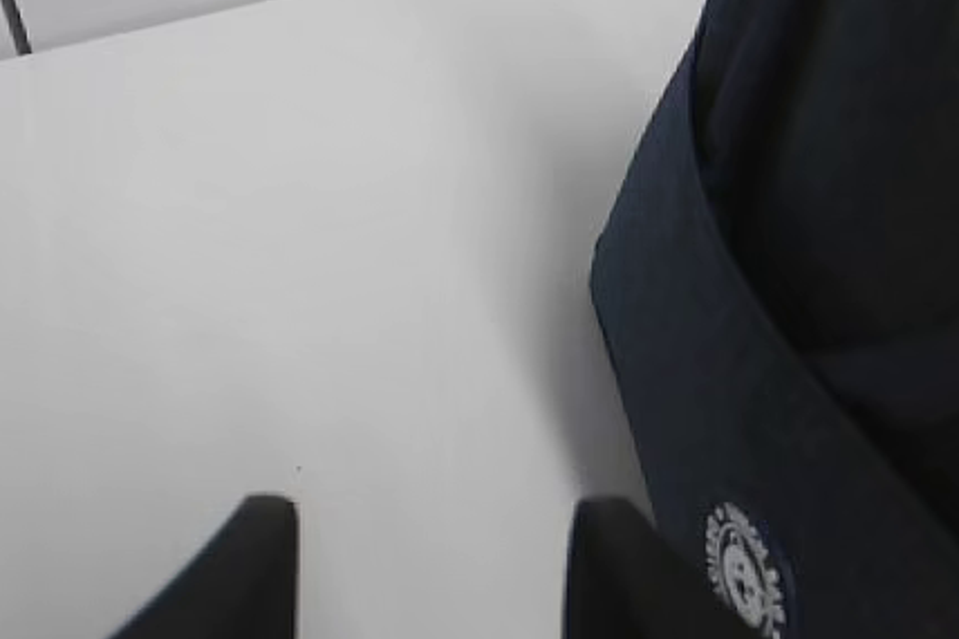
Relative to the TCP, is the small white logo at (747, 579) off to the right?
yes
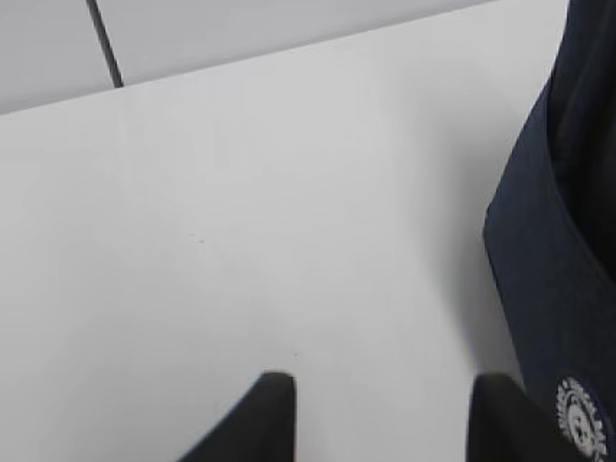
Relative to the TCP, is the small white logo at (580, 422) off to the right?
yes
